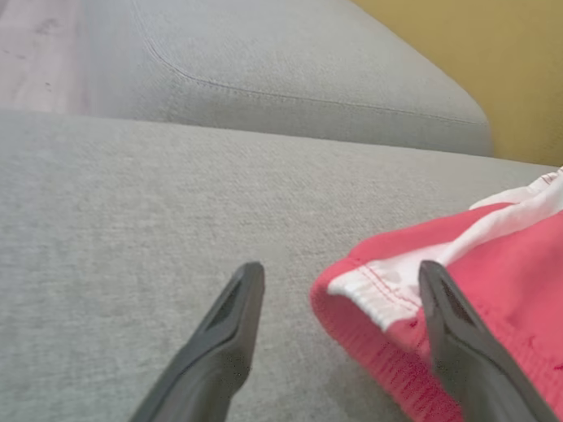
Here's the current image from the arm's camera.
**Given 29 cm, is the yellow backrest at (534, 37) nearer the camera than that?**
No.

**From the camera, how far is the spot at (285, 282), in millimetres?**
161 mm.

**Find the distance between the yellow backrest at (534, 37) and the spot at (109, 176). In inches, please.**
28.4 in.

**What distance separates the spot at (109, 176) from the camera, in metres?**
0.193 m.

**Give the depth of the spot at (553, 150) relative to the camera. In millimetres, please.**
621 mm.

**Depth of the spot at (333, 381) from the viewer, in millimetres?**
129 mm.

